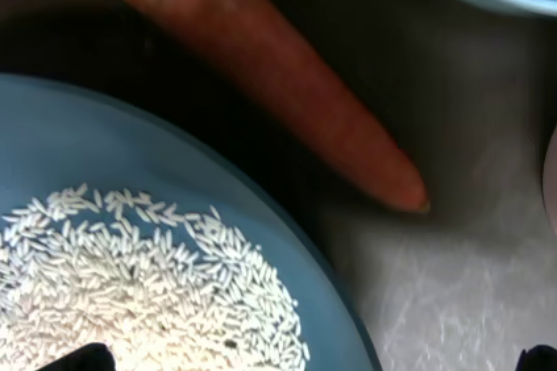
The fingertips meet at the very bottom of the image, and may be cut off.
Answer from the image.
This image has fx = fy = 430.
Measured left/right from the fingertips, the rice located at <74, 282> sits 88 mm left.
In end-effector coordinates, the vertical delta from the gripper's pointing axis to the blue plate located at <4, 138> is 36 mm up.
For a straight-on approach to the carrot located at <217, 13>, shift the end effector 26 mm left and 71 mm up.
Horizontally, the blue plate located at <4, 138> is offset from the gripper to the left.
